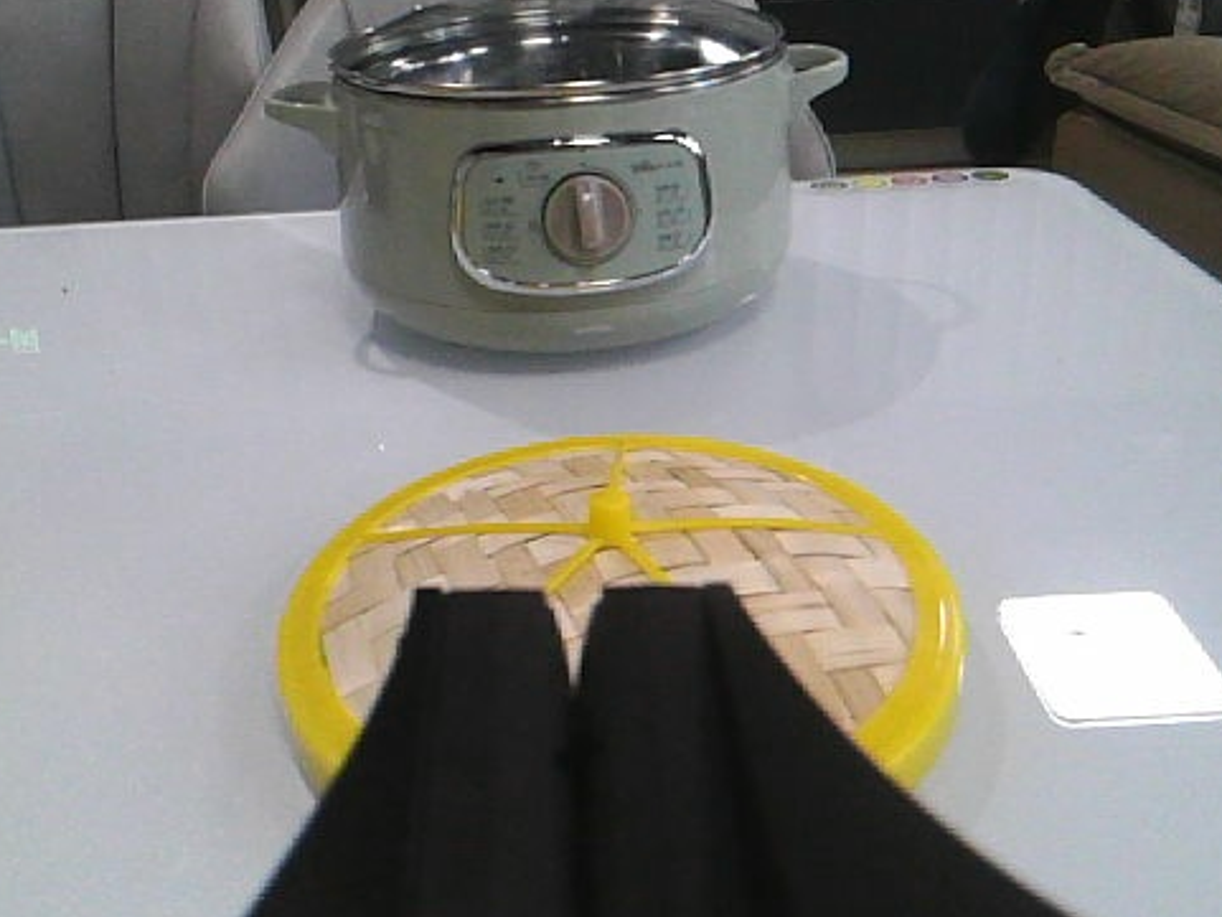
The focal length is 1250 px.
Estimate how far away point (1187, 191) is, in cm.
141.8
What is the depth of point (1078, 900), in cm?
31.9
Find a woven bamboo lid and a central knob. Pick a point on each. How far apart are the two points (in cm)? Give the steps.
Woven bamboo lid: at (849, 593), depth ≈ 39.7 cm
Central knob: at (588, 207), depth ≈ 56.3 cm
Gap in the image plane ≈ 16.1 cm
Depth gap = 56.3 - 39.7 = 16.6 cm
Distance = sqrt(gap in the image plane^2 + depth gap^2) = sqrt(16.1^2 + 16.6^2) = 23.1 cm
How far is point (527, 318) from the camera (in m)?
0.59
